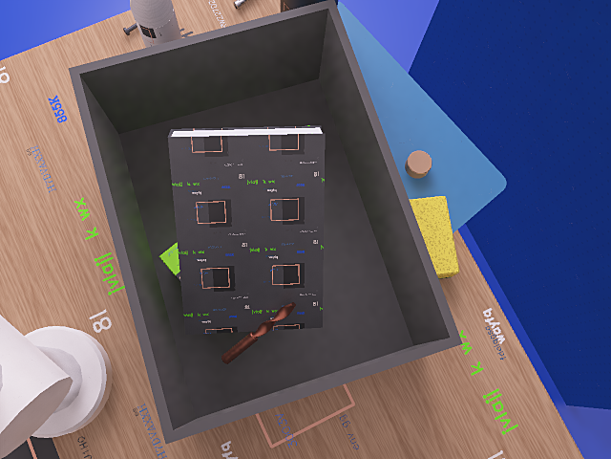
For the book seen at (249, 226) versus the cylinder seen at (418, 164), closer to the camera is the book.
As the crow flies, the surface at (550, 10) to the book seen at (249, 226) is 68.1 cm.
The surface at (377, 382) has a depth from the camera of 75.9 cm.
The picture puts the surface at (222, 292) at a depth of 65.9 cm.
